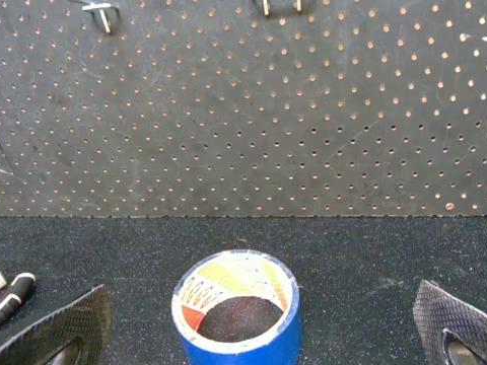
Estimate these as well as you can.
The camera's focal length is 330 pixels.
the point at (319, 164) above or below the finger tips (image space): above
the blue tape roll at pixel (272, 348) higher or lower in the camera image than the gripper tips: lower
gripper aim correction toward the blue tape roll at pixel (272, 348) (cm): right by 0.4 and down by 10.9
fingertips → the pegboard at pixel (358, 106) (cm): 26.6
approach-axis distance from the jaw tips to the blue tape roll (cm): 5.7
